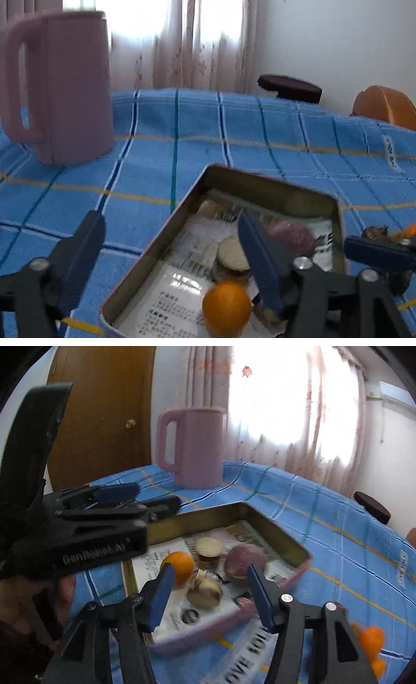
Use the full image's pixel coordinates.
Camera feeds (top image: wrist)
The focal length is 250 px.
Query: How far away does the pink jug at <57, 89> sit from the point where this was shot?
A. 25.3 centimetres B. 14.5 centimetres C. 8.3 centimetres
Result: A.
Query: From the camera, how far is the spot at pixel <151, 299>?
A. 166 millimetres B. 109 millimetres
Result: A.
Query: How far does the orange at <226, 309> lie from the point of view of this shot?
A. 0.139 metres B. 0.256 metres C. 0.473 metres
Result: A.
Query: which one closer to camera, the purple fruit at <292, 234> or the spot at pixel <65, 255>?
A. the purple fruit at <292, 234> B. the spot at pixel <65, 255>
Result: B.
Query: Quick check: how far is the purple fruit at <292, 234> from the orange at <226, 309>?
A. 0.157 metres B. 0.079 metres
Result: B.
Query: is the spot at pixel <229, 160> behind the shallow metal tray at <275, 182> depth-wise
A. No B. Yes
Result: B.
